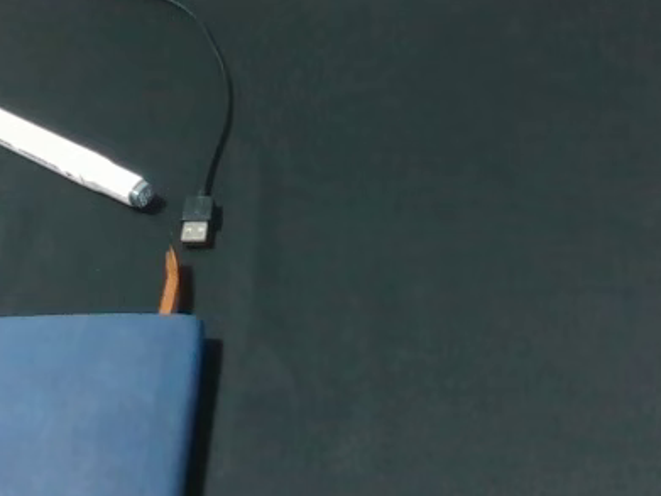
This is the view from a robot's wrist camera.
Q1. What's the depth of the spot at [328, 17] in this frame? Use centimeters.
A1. roughly 63 cm

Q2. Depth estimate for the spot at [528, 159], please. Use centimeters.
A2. roughly 53 cm

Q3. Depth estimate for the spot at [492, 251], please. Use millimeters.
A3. roughly 491 mm

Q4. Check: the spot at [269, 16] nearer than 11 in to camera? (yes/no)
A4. no

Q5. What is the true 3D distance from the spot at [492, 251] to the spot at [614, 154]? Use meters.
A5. roughly 0.09 m

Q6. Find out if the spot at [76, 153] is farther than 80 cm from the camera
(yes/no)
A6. no

